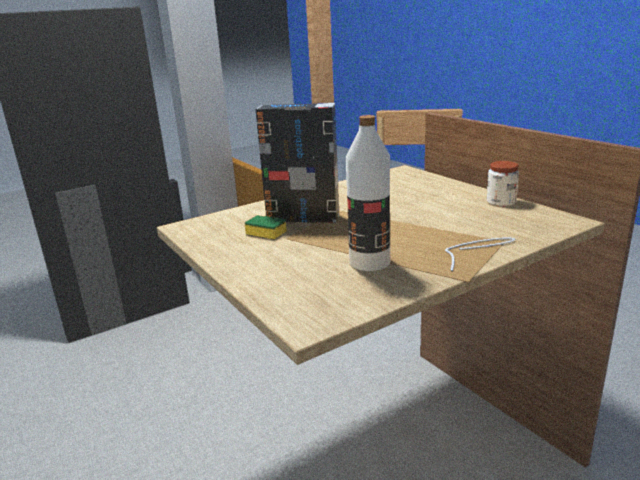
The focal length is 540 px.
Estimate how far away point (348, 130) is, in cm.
550.1
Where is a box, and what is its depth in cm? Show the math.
Position in the image: (299, 161)
Edges: (295, 104), (300, 221)
Apparent size = √((300 − 295)² + (221 − 104)²) = 117 px
Real size ≈ 29.6 cm
Distance = focal length × real size ÷ apparent size = 540 × 29.6 ÷ 117 = 136.6 cm
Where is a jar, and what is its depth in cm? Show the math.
Position in the image: (503, 183)
Edges: (501, 206), (504, 161)
Apparent size = √((504 − 501)² + (206 − 161)²) = 45 px
Real size ≈ 11.7 cm
Distance = focal length × real size ÷ apparent size = 540 × 11.7 ÷ 45 = 140.4 cm
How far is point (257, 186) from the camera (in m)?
2.55
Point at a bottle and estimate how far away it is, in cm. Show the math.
Position in the image: (368, 199)
Edges: (368, 115), (368, 270)
Apparent size = 270 − 115 = 155 px
Real size ≈ 31.5 cm
Distance = focal length × real size ÷ apparent size = 540 × 31.5 ÷ 155 = 109.7 cm
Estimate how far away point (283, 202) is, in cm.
139.6
